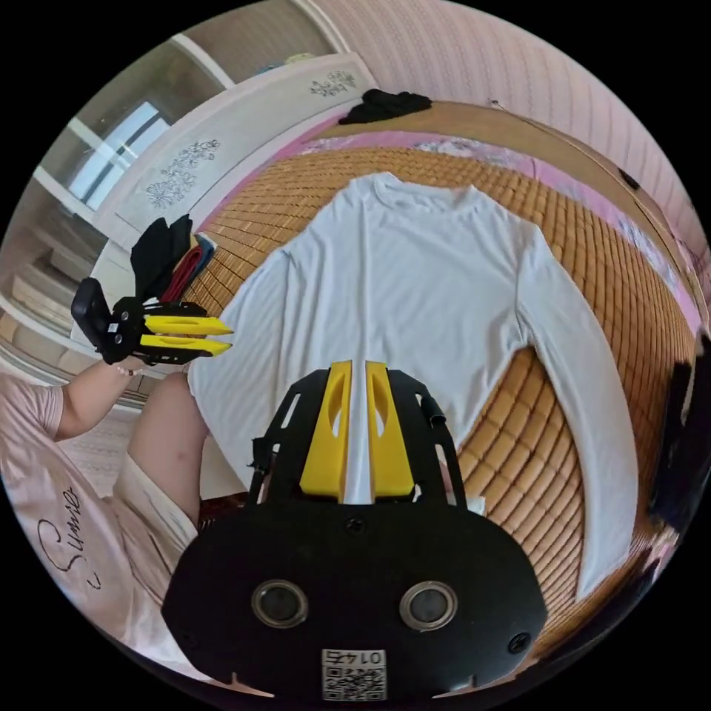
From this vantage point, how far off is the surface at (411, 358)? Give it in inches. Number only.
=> 8.8
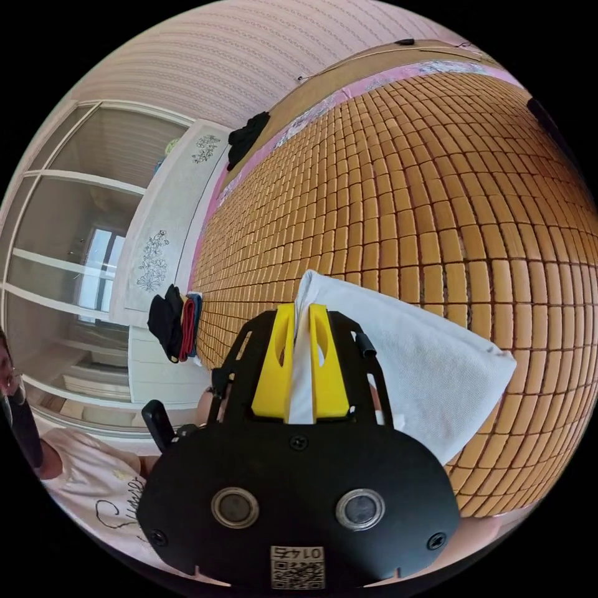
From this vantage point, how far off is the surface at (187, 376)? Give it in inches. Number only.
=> 41.9
